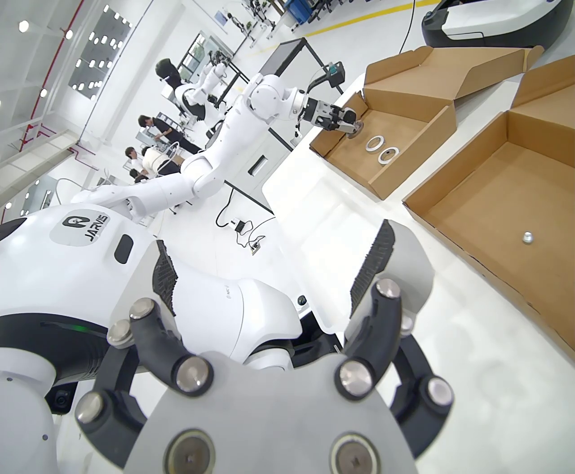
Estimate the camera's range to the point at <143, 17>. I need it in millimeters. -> About 4125 mm
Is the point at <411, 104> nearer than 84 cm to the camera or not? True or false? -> True
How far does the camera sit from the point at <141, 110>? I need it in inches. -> About 199.3 in
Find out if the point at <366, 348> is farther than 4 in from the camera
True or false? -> False
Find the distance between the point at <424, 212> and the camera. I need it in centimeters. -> About 39.7 cm
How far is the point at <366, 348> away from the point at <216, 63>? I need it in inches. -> About 91.2 in
